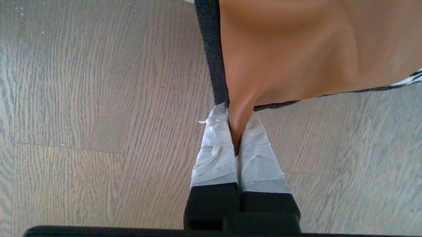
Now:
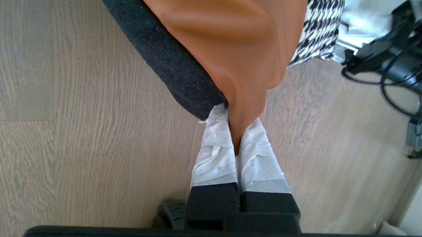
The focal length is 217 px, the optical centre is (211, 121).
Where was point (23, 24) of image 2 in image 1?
[114, 48]
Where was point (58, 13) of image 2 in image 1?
[150, 36]
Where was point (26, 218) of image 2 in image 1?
out of view
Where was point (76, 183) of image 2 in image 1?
[135, 225]
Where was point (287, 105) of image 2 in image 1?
[401, 161]
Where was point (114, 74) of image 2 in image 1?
[197, 108]
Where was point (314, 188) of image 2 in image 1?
out of view
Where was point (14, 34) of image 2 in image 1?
[104, 58]
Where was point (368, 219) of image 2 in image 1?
out of view
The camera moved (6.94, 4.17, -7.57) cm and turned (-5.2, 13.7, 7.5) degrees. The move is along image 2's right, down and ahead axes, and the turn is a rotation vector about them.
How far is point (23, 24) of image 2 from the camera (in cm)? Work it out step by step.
Same point in image 1: (114, 48)
Lens distortion: small
With the camera's turn undone = (114, 48) rotated by (5.2, -13.7, -7.5) degrees = (25, 31)
Shift in y = 31 − 24 = 7 px, too small to triangulate
Estimated depth ≈ 29.5 cm
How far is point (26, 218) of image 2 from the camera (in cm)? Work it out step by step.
Same point in image 1: out of view, so can't triangulate
Estimated depth ≈ 37.9 cm
